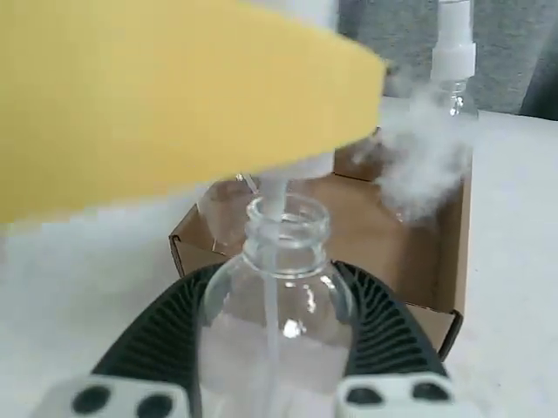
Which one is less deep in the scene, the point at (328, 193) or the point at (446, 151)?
The point at (446, 151)

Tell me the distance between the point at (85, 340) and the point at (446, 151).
252 millimetres

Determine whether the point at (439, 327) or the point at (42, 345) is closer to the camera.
The point at (439, 327)

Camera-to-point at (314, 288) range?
100 millimetres

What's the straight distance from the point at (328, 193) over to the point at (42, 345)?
220 millimetres

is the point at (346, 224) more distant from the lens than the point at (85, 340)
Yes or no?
Yes

